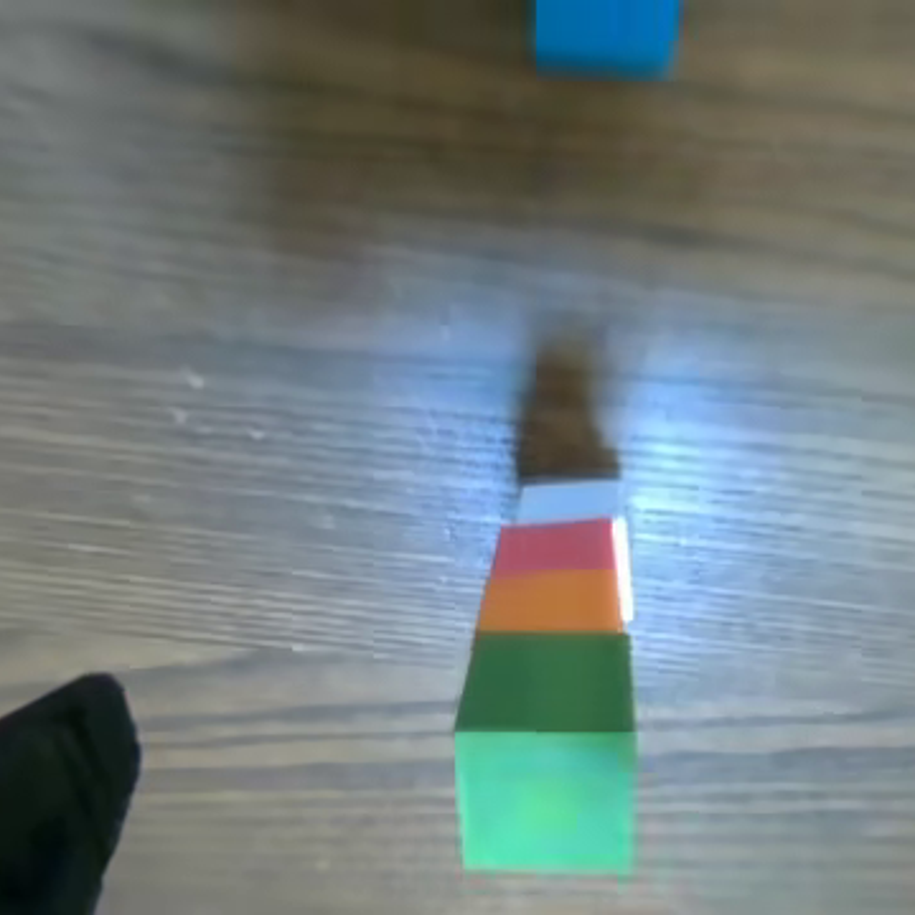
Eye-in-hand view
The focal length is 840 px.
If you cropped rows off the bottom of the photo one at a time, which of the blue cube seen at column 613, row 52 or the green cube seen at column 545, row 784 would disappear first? The green cube
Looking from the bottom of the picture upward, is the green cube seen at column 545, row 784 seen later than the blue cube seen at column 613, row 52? No
